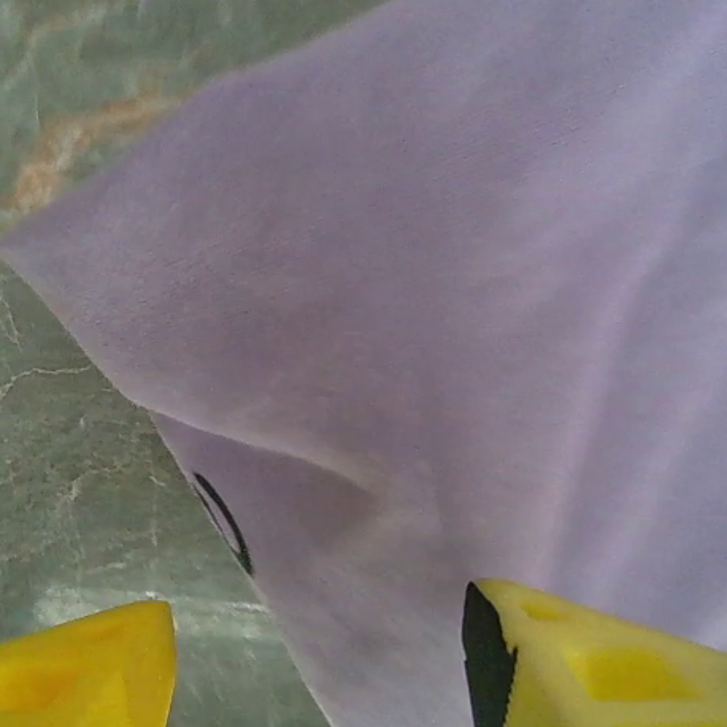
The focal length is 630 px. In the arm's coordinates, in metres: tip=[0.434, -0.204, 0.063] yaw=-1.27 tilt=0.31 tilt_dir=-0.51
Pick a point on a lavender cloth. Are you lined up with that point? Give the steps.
Lavender cloth: pixel (453, 289)
Spot straight below the gripper: (279, 512)
Error right in the image: about 0.036 m
Error up in the image: about 0.044 m
Image right, in the arm's axes = (cos(yaw), sin(yaw)) = (cos(-1.27), sin(-1.27)) = (0.296, -0.955)
Image up, in the arm's axes = (-sin(yaw), cos(yaw)) = (0.955, 0.296)
Move = error right * image right + error up * image up = 0.036 * (0.296, -0.955) + 0.044 * (0.955, 0.296) = (0.053, -0.021) m
Goal = tip + move = (0.434, -0.204) + (0.053, -0.021) = (0.487, -0.225) m
Distance to move = sqrt(0.053^2 + (-0.021)^2) = 0.057 m
Lined up (within 0.02 m)? 0.057 >= 0.02, so no
